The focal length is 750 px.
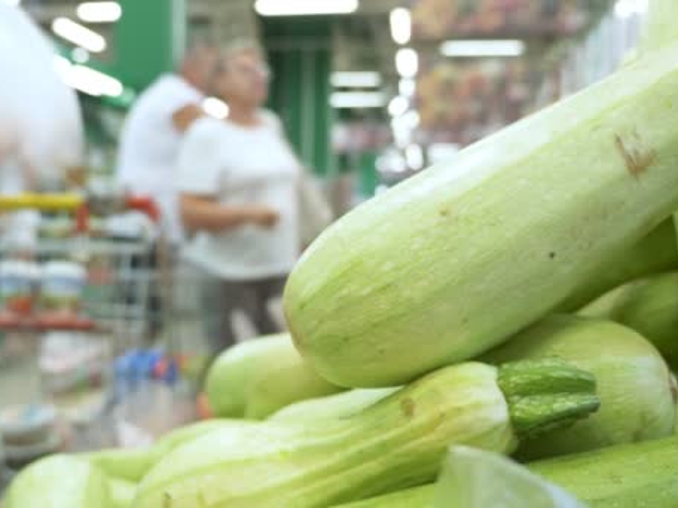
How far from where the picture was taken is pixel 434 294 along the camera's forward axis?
465 mm

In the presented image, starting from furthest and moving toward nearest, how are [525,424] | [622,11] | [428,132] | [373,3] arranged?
[373,3] > [428,132] > [622,11] > [525,424]

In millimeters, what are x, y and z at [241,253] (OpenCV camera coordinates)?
(-319, -2, 2441)

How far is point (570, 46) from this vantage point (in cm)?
297

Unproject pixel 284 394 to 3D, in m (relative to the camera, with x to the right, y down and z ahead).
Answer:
(-0.05, 0.13, 0.71)

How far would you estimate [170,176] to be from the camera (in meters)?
2.88

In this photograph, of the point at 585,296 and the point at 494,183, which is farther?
the point at 585,296

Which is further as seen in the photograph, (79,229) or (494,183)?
(79,229)

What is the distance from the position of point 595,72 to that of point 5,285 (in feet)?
6.42

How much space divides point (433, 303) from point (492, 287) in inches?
1.6

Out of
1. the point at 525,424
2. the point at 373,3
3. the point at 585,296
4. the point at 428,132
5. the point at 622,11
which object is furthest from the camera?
the point at 373,3

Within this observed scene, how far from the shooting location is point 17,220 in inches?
103

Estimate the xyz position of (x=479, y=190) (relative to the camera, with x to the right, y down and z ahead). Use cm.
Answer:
(9, -4, 49)

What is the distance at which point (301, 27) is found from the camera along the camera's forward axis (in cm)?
1039

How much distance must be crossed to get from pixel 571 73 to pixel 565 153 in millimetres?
2527

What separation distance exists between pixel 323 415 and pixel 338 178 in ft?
12.1

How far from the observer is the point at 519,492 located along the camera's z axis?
34 cm

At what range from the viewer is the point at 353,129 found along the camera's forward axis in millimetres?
11734

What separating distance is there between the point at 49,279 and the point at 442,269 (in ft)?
6.55

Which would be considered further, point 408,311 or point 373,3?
point 373,3

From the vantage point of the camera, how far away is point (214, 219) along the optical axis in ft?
7.35

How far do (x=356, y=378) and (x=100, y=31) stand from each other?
12.3 m

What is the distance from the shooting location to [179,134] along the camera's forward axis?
110 inches
